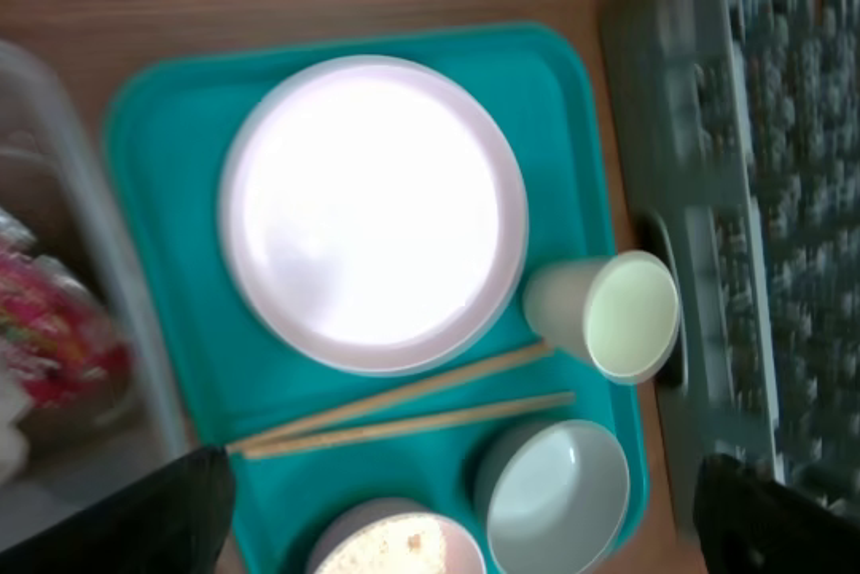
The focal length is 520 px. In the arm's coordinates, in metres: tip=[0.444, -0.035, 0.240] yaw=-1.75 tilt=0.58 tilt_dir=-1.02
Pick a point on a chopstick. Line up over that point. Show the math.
Chopstick: at (279, 447)
Where the gripper would land: (290, 314)
Offset right in the image ≈ -0.007 m
Offset up in the image ≈ -0.083 m
Image right, in the arm's axes = (cos(yaw), sin(yaw)) = (cos(-1.75), sin(-1.75)) = (-0.178, -0.984)
Image up, in the arm's axes = (-sin(yaw), cos(yaw)) = (0.984, -0.178)
Move = offset right × image right + offset up × image up = -0.007 × (-0.178, -0.984) + (-0.083) × (0.984, -0.178) = (-0.080, 0.022) m
Goal = tip + move = (0.444, -0.035) + (-0.080, 0.022) = (0.364, -0.013) m
Length of the move = √((-0.080)² + 0.022²) = 0.083 m
Already lined up (within 0.02 m)? 0.083 ≥ 0.02, so no
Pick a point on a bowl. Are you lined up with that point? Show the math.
Bowl: at (555, 483)
Where the gripper would land: (290, 314)
Offset right in the image ≈ 0.199 m
Offset up in the image ≈ -0.147 m
Image right, in the arm's axes = (cos(yaw), sin(yaw)) = (cos(-1.75), sin(-1.75)) = (-0.178, -0.984)
Image up, in the arm's axes = (-sin(yaw), cos(yaw)) = (0.984, -0.178)
Move = offset right × image right + offset up × image up = 0.199 × (-0.178, -0.984) + (-0.147) × (0.984, -0.178) = (-0.180, -0.170) m
Goal = tip + move = (0.444, -0.035) + (-0.180, -0.170) = (0.264, -0.205) m
Length of the move = √((-0.180)² + (-0.170)²) = 0.248 m
Lined up (within 0.02 m)? 0.248 ≥ 0.02, so no
